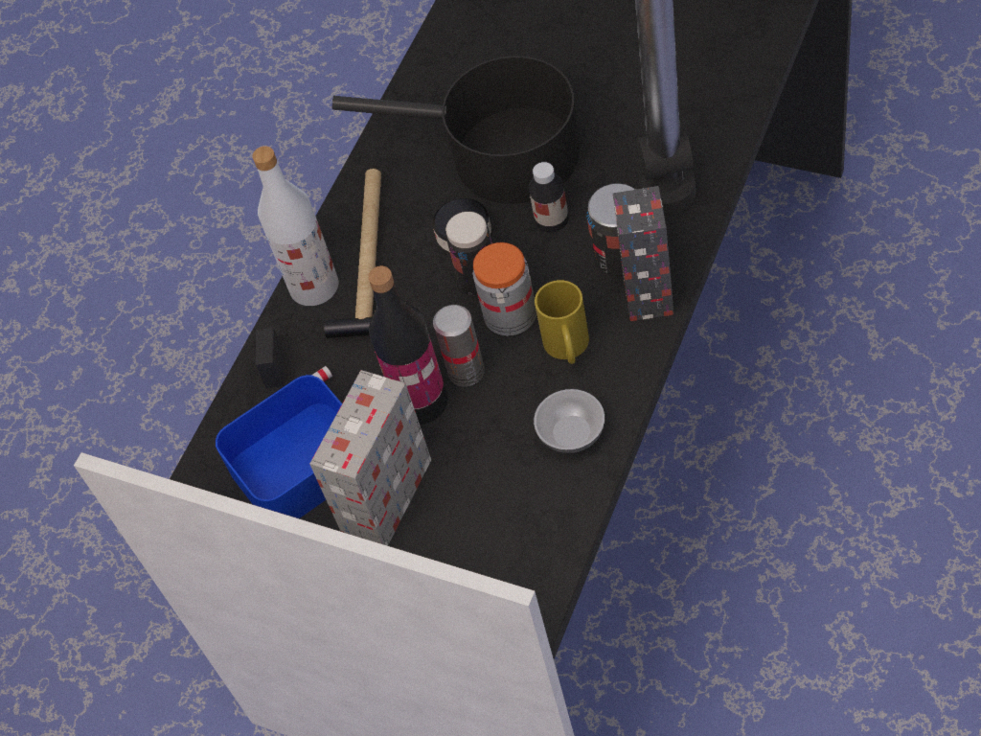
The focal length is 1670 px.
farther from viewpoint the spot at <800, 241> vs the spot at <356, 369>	The spot at <800, 241>.
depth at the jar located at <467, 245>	2.4 m.
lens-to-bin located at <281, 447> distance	2.4 m.
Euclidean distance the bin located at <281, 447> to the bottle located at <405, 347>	0.3 m.
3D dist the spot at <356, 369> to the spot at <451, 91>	0.5 m.
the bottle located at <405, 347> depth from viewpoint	2.2 m.
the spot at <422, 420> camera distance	2.3 m.
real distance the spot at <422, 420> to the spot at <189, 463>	0.3 m.
